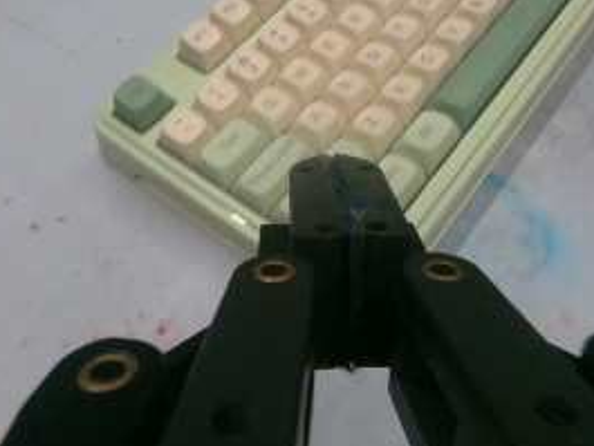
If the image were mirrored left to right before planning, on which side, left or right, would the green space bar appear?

left

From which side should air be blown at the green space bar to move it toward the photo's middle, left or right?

right

